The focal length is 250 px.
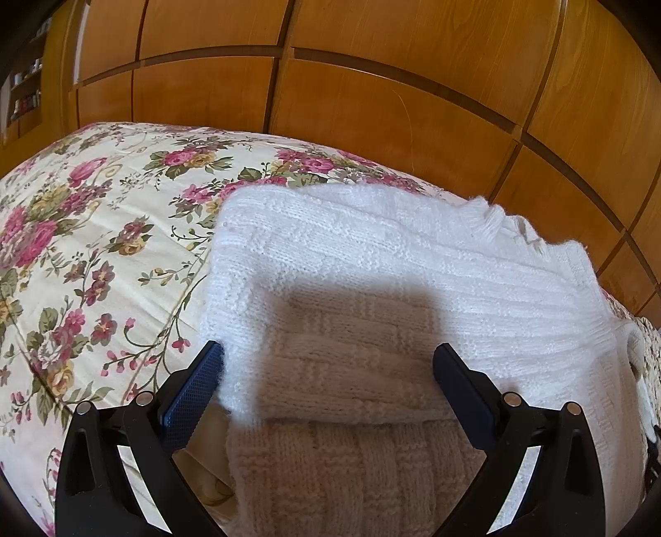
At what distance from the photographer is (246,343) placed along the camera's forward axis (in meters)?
0.103

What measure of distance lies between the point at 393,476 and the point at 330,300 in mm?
90

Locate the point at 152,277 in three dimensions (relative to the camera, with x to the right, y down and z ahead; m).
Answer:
(-0.109, 0.002, 0.127)

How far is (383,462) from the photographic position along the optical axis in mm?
81

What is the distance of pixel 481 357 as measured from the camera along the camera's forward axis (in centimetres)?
12.4

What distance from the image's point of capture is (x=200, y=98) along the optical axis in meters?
0.359

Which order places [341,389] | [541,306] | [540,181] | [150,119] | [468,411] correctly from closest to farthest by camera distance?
[468,411] < [341,389] < [541,306] < [540,181] < [150,119]

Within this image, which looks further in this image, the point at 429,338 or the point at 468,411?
the point at 429,338

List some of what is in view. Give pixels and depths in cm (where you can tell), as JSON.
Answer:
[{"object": "floral bedspread", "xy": [83, 256]}, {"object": "white knitted sweater", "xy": [372, 289], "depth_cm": 13.9}]

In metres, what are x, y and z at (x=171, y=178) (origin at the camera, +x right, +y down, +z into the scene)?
(-0.153, -0.092, 0.196)

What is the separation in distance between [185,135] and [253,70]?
0.572 feet

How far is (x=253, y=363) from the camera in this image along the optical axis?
3.85 inches

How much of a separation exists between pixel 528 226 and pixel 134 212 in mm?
429

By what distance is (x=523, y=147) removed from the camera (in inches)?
11.09

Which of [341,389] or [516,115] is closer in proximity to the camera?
[341,389]

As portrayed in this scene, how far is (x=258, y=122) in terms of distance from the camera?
380 millimetres

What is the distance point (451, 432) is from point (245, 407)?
3.75 inches

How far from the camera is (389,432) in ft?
0.303
